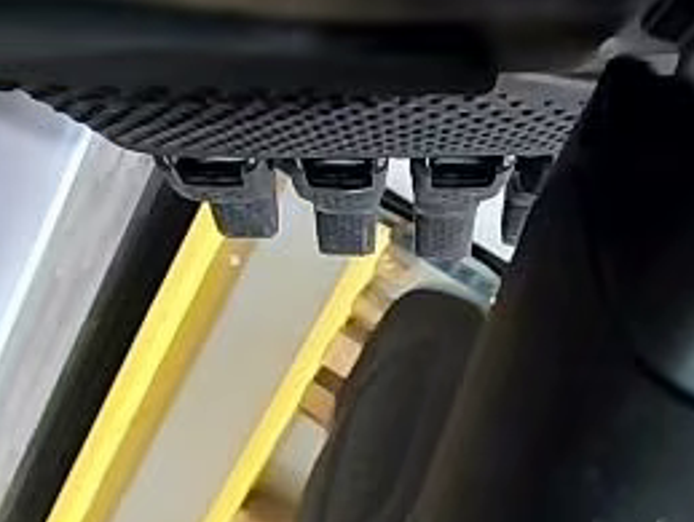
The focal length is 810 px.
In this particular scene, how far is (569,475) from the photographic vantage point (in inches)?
2.42

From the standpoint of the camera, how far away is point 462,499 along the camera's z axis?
71 mm

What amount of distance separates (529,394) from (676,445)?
0.040ft

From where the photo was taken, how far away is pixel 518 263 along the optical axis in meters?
0.07

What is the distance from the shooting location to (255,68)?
6.8 centimetres

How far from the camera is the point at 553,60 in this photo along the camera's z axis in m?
0.06

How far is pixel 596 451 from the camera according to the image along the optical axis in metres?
0.06

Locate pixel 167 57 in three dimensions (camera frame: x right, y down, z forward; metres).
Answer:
(-0.014, -0.016, 0.068)

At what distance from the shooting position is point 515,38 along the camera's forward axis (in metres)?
0.06

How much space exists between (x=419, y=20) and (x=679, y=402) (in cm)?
3.4

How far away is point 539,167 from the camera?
0.12 meters

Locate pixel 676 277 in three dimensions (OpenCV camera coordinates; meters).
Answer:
(0.023, 0.001, 0.054)

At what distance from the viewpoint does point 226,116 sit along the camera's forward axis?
8.7cm

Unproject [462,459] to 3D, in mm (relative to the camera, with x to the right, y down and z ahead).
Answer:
(11, 18, 73)
